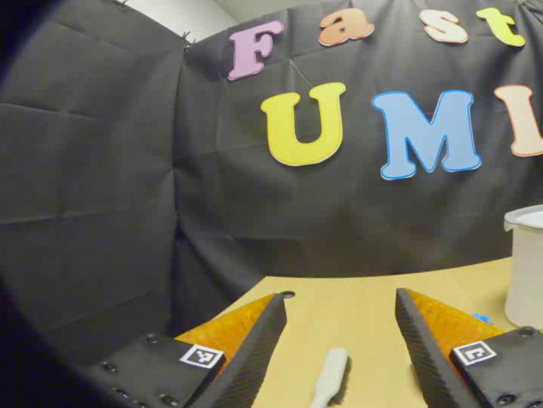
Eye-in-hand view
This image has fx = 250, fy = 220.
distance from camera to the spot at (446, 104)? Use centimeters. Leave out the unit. 61
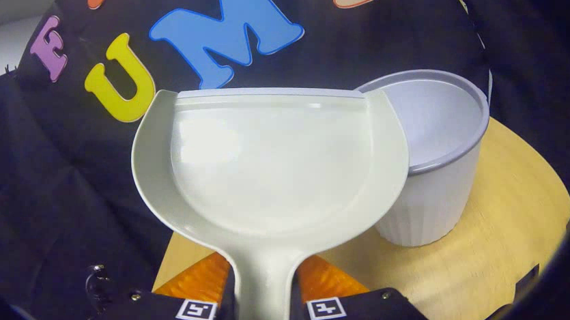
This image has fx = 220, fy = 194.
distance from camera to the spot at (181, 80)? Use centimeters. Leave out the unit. 56
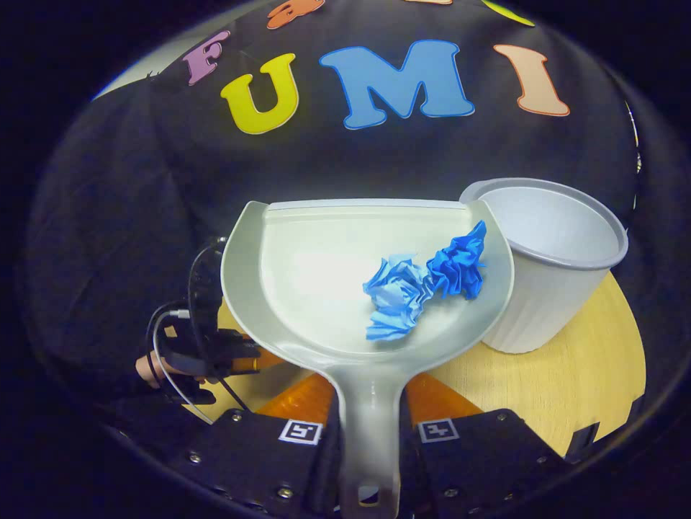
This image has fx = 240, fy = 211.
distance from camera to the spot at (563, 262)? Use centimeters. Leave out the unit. 10
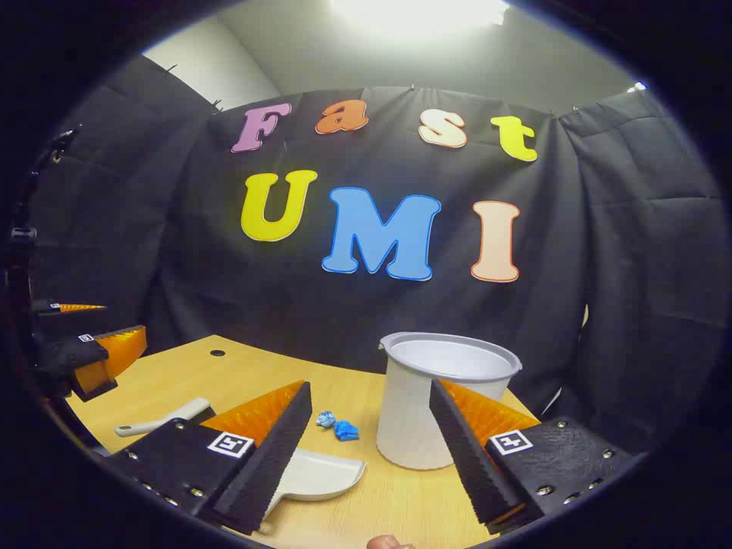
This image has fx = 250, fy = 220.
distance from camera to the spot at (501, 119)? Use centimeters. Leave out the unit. 69
